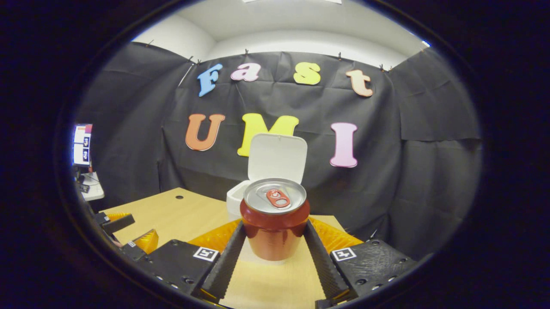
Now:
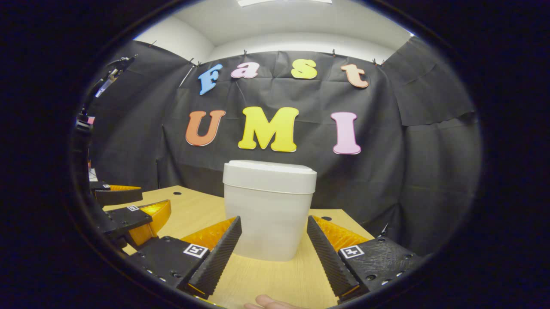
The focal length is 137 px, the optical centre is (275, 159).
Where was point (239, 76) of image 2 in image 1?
[239, 78]
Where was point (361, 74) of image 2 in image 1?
[366, 82]
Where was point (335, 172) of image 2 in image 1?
[330, 182]
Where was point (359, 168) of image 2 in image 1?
[354, 180]
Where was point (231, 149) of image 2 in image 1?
[231, 155]
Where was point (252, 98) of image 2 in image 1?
[251, 103]
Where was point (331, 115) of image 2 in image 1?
[332, 125]
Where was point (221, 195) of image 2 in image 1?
[223, 199]
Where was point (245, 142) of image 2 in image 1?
[244, 150]
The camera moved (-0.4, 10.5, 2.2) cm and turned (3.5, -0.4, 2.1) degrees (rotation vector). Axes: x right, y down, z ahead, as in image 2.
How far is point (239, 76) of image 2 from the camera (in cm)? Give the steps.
Match in image 1: (239, 78)
Lens distortion: too large to triangulate
Estimated depth ~ 82.6 cm
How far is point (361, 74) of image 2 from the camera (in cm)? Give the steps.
Match in image 1: (366, 82)
Lens distortion: too large to triangulate
Estimated depth ~ 67.5 cm
